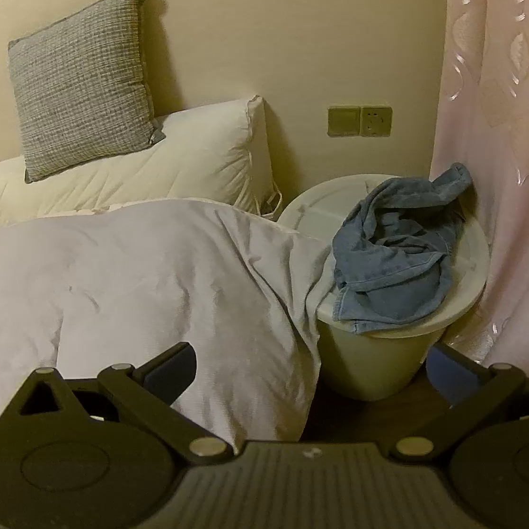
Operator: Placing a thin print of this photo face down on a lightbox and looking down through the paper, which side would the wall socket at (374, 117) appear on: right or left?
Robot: Left
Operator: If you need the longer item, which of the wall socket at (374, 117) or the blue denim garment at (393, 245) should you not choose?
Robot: The wall socket
